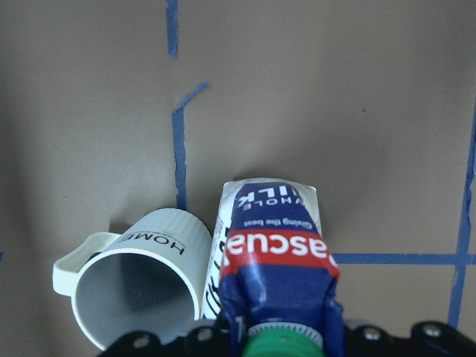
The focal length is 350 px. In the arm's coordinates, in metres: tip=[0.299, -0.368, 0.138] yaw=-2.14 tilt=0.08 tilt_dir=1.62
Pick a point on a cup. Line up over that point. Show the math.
Cup: at (137, 279)
Spot straight below the gripper: (264, 217)
Gap right in the picture ≈ -0.107 m
Gap up in the picture ≈ -0.047 m
Picture right, in the arm's axes = (cos(yaw), sin(yaw)) = (cos(-2.14), sin(-2.14)) = (-0.539, -0.842)
Picture up, in the arm's axes = (-sin(yaw), cos(yaw)) = (0.842, -0.539)
Move = gap right * picture right + gap up * picture up = -0.107 * (-0.539, -0.842) + (-0.047) * (0.842, -0.539) = (0.018, 0.115) m
New position = tip + move = (0.299, -0.368) + (0.018, 0.115) = (0.317, -0.253) m
Length of the move = sqrt(0.018^2 + 0.115^2) = 0.116 m
Lined up before the move (within 0.02 m)? 0.116 >= 0.02, so no
